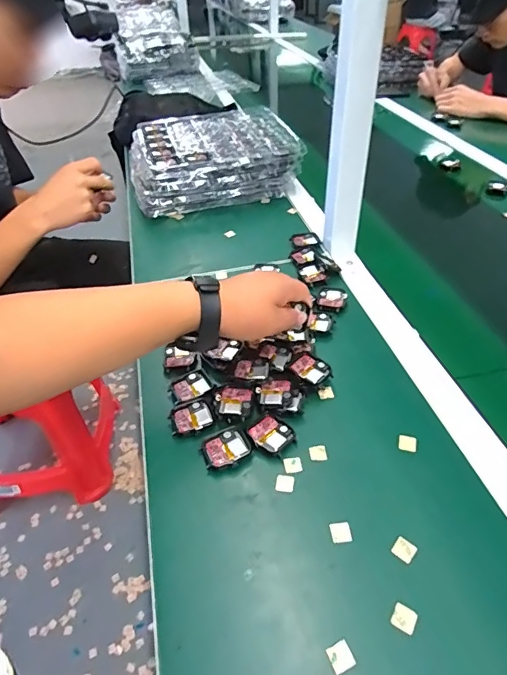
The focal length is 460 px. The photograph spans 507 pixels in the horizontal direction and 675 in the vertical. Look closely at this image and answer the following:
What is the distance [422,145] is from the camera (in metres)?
1.376

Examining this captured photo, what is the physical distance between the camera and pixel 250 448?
0.456 meters

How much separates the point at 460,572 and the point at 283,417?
19.6 cm

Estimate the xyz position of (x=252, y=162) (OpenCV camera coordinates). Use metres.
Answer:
(-0.002, -0.313, 0.794)

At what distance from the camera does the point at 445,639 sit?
0.340 metres

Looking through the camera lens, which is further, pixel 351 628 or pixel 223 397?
pixel 223 397

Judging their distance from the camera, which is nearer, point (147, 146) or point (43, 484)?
point (147, 146)

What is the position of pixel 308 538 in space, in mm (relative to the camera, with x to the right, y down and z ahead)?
(46, 167, 395)

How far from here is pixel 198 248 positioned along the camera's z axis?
77.5 centimetres

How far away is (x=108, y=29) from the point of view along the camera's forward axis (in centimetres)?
66.1

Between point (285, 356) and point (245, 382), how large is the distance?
0.205 feet

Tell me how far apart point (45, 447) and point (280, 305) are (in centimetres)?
113.2

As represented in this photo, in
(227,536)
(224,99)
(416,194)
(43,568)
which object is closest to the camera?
(227,536)

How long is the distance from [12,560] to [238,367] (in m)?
0.939

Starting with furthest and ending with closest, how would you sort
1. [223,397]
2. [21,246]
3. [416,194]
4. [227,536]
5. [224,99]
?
1. [416,194]
2. [224,99]
3. [21,246]
4. [223,397]
5. [227,536]

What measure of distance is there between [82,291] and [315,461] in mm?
267

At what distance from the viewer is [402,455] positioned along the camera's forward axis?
44.9 cm

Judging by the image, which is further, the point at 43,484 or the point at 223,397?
the point at 43,484

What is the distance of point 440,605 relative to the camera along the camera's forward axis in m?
0.357

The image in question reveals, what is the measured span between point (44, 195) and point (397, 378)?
0.573m

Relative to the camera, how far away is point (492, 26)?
45.39 inches

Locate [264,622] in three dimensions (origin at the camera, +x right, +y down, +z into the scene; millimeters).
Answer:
(9, 208, 353)

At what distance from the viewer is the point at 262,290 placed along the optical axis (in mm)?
461
